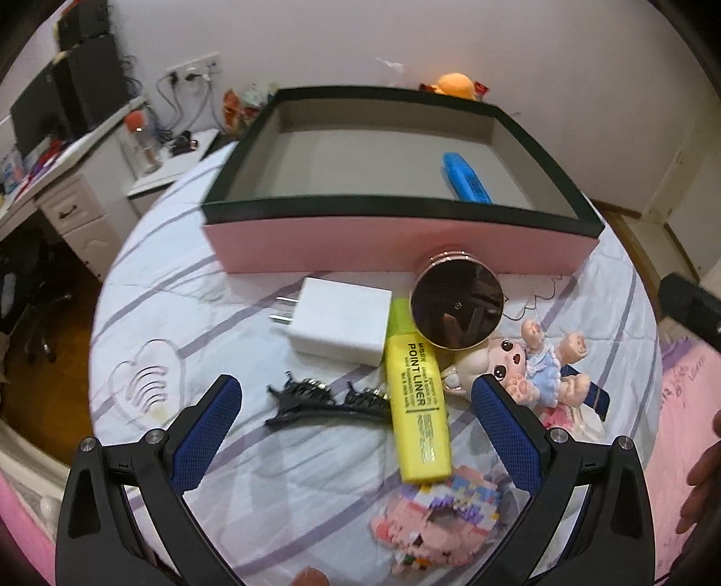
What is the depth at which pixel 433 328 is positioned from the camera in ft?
0.413

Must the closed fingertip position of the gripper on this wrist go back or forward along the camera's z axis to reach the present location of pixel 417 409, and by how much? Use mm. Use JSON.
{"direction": "back", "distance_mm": 19}

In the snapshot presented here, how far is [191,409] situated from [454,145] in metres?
0.354

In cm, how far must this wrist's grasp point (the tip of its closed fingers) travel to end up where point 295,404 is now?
3.4

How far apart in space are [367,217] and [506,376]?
4.27 inches

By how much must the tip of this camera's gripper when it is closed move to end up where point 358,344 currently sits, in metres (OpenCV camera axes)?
(0.003, -0.011, 0.005)

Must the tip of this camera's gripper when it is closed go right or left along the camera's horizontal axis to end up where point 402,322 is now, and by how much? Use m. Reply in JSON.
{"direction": "right", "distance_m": 0.026}

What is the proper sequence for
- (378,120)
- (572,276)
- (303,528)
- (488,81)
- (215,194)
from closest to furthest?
(303,528), (215,194), (572,276), (378,120), (488,81)

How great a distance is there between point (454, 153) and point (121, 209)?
3.471 ft

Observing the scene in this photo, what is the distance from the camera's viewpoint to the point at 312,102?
0.271m

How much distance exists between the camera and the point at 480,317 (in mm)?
120

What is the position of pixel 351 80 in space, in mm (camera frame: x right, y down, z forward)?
(-8, -855, 853)

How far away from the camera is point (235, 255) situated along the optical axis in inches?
6.53

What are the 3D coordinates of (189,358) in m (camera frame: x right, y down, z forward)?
(-0.100, 0.037, 0.144)

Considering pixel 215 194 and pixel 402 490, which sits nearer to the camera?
pixel 402 490

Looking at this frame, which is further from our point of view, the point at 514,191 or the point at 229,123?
the point at 229,123

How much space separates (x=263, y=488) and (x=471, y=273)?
0.471ft

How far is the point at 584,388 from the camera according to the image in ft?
0.305

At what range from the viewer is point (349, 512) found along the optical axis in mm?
104

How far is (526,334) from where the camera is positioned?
0.120 meters

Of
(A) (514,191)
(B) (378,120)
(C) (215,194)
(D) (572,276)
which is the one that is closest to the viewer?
(C) (215,194)

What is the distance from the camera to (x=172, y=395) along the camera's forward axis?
130 mm

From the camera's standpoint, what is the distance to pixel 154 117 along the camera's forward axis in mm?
777

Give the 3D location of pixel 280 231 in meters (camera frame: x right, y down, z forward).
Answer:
(-0.042, -0.037, 0.151)

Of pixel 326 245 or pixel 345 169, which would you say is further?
pixel 345 169

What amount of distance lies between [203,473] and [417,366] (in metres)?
0.103

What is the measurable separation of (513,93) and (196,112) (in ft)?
4.637
